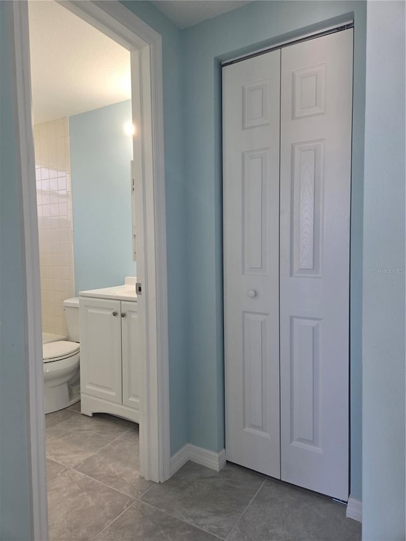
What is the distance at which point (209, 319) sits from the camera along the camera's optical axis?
1842 millimetres

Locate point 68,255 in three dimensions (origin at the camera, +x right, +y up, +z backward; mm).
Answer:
(-1213, 131, -3102)

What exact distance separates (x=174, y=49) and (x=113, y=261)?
1.60 m

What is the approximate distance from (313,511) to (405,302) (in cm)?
128

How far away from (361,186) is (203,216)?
77 centimetres

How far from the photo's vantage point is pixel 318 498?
5.31 ft

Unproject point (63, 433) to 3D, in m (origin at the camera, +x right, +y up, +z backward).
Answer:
(-0.92, -1.07, -2.26)

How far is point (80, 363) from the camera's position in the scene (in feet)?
8.35

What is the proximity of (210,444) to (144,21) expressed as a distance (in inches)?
83.8

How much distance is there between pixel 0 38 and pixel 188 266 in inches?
48.1

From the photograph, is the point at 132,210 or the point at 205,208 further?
the point at 132,210

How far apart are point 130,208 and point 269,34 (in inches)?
59.8

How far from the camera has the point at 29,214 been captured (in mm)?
1090

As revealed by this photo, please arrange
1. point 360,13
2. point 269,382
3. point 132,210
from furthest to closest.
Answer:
1. point 132,210
2. point 269,382
3. point 360,13

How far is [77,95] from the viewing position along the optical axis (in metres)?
2.57

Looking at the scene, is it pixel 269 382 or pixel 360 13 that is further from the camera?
pixel 269 382

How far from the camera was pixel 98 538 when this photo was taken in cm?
141

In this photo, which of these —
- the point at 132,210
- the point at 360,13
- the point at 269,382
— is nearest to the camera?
the point at 360,13

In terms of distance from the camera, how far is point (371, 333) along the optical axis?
793mm

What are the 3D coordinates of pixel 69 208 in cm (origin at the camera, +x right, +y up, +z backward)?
(-119, 55, -306)

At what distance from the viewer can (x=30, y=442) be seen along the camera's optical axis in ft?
3.62

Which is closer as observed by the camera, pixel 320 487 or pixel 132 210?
pixel 320 487

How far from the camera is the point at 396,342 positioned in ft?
2.48
